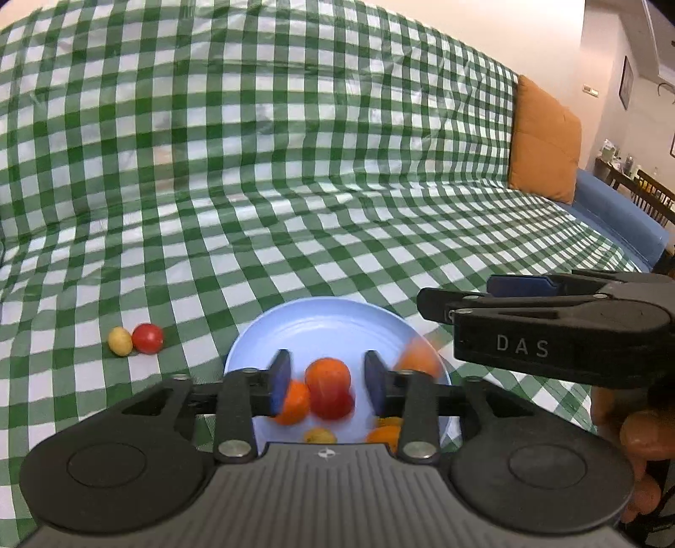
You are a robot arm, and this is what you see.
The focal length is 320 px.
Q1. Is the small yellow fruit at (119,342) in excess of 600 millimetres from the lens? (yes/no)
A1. No.

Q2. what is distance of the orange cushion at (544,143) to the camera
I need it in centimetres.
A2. 86.9

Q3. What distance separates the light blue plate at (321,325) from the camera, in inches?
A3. 12.8

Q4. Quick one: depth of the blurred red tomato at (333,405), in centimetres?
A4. 23.8

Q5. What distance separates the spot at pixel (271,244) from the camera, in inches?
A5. 17.2

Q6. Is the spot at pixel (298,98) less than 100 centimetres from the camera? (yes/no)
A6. Yes.

